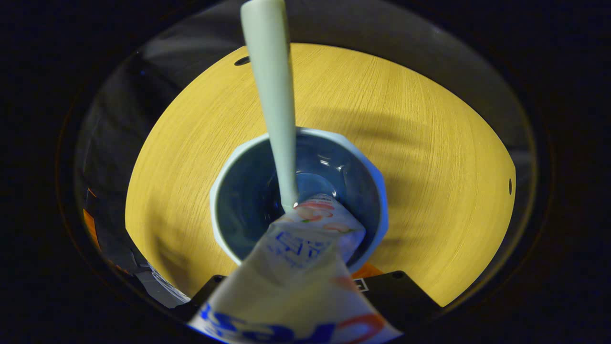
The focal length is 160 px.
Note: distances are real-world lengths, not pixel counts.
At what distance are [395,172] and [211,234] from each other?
25.2 centimetres

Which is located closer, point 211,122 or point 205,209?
point 205,209

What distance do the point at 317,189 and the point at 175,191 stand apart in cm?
22.2

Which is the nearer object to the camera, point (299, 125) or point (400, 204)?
point (400, 204)

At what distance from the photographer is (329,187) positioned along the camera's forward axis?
0.489 feet

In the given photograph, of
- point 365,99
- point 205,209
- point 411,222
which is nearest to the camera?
point 411,222

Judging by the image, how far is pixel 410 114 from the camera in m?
0.181

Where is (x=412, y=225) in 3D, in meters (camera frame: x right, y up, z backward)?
(0.133, -0.069, -0.147)

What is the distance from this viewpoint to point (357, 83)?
20.0cm

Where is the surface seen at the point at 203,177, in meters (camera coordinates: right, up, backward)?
(-0.142, -0.003, -0.178)

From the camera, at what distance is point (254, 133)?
18.8 centimetres

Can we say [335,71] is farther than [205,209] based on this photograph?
Yes

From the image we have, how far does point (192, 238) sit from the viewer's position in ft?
0.524

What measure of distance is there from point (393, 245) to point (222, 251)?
0.215 metres

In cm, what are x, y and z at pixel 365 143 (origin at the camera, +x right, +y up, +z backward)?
(7.4, 4.6, -17.5)

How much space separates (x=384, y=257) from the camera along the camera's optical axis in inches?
5.58

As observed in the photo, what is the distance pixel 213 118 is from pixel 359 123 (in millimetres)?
224

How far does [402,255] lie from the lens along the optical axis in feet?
0.456

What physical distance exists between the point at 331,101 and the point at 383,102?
0.082 m

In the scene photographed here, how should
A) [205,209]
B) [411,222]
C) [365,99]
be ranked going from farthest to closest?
1. [365,99]
2. [205,209]
3. [411,222]

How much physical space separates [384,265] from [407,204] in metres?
0.091

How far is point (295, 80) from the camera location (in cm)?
20.8

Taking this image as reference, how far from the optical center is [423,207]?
150 mm
